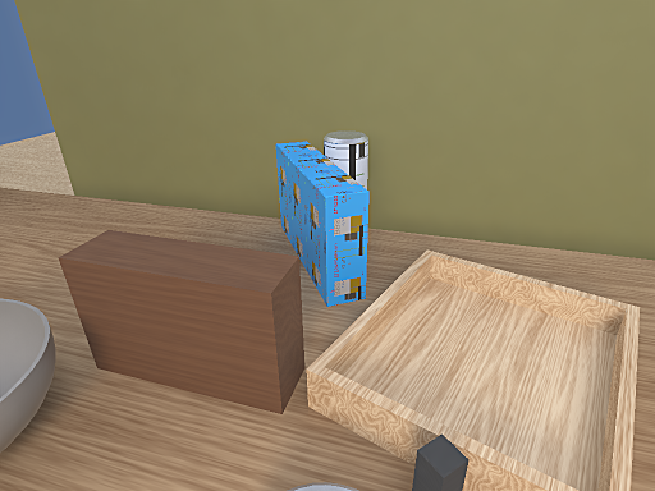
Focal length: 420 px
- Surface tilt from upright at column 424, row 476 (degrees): 0
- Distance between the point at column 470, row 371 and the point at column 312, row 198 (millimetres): 204
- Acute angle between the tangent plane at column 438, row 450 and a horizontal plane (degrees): 0
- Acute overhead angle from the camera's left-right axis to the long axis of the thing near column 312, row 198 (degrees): 71
